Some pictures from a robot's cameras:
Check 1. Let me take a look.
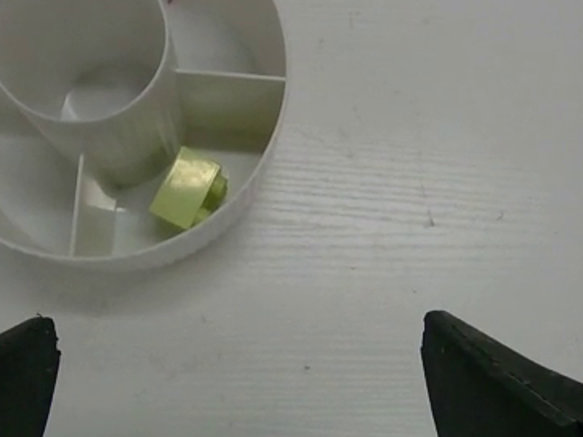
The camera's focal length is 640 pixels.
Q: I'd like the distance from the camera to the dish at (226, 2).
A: Around 281 mm
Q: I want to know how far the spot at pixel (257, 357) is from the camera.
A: Around 316 mm
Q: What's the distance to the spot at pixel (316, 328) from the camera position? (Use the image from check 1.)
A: Around 321 mm
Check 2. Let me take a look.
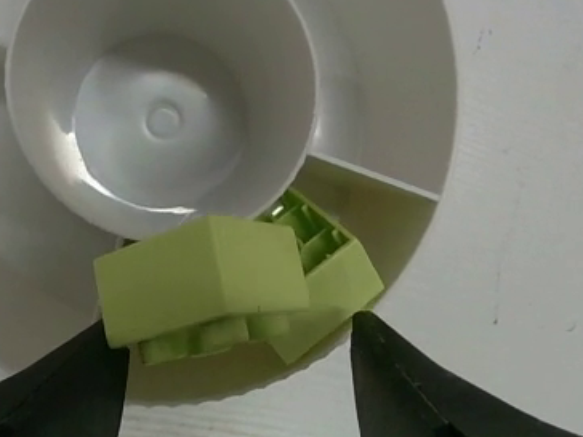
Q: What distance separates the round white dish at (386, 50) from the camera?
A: Around 183 mm
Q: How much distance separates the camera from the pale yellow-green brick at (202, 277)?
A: Around 119 mm
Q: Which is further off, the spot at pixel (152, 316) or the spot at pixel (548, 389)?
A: The spot at pixel (548, 389)
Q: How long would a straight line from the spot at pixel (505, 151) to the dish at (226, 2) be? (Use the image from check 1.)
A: Around 168 mm
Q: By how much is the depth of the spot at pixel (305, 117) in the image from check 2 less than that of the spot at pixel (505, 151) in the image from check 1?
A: 213 mm
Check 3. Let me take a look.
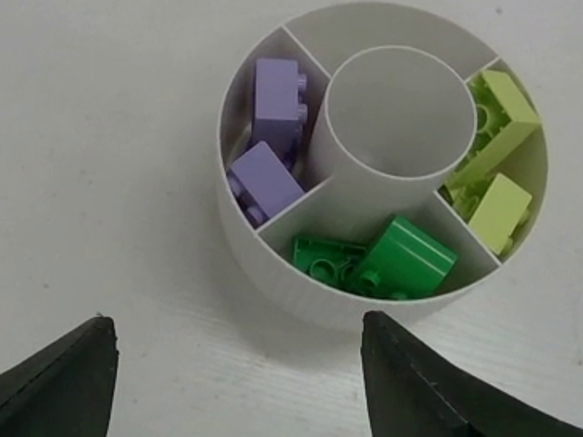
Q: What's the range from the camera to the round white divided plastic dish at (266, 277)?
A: Around 279 mm
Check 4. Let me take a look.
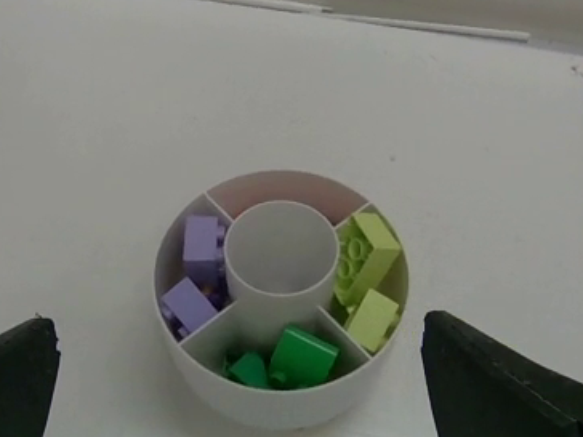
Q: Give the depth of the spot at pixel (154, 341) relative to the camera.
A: Around 435 mm
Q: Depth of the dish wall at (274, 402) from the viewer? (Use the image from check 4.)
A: Around 332 mm
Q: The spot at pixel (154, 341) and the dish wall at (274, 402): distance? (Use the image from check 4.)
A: Around 135 mm
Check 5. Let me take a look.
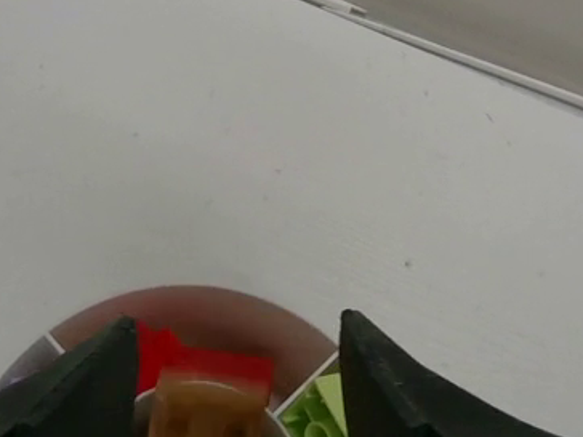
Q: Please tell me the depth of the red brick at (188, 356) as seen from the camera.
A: Around 221 mm
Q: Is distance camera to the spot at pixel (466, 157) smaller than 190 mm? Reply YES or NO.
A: NO
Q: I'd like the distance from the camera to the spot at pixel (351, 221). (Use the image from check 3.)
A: Around 287 mm
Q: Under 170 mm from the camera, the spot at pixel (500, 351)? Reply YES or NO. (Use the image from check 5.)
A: NO
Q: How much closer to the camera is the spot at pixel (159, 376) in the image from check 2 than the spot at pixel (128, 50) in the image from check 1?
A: 131 mm
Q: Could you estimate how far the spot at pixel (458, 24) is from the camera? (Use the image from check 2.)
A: Around 262 mm
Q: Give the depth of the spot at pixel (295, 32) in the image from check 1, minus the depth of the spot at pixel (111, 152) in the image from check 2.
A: 128 mm
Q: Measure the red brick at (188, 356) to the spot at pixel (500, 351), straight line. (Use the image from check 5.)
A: Around 196 mm
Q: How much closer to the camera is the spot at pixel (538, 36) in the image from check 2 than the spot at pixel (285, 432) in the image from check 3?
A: 51 mm
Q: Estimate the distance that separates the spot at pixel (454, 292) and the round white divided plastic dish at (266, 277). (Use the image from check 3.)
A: Around 80 mm
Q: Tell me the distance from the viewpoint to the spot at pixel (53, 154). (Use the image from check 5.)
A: Around 353 mm
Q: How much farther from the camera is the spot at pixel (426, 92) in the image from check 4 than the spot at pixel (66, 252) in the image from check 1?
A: 283 mm
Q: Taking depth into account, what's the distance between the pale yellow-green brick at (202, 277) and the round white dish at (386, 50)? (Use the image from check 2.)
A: Around 97 mm
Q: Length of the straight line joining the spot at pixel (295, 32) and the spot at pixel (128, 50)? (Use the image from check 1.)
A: Around 98 mm
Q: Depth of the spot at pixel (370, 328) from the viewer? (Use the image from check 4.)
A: Around 348 mm
